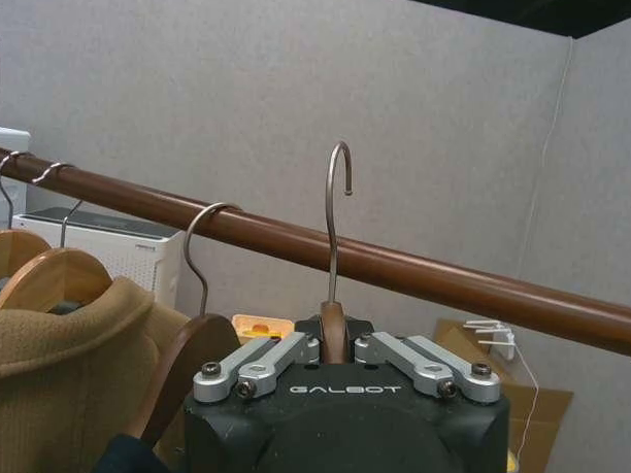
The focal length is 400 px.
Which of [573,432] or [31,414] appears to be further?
[573,432]

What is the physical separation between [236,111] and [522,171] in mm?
1351

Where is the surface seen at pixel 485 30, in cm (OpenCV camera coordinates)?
(74.1, -90.1, 175.7)

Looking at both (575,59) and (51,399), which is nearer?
(51,399)

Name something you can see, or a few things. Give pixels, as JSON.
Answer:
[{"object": "wooden hanger", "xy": [336, 331]}]

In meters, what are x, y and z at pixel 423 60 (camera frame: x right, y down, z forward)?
(0.473, -0.774, 1.768)

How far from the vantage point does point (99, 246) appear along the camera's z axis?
145.5cm

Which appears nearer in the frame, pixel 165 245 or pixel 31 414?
pixel 31 414

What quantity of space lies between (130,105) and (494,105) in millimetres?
1616

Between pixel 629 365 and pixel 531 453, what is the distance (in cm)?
54.0

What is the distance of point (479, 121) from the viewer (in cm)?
184.7

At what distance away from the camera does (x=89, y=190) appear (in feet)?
1.070

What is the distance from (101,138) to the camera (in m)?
1.749

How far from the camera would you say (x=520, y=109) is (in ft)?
6.064

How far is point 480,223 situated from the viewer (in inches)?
76.82

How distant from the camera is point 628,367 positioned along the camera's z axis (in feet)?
4.249

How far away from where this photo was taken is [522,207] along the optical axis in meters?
1.945

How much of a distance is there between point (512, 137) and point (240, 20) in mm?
1322
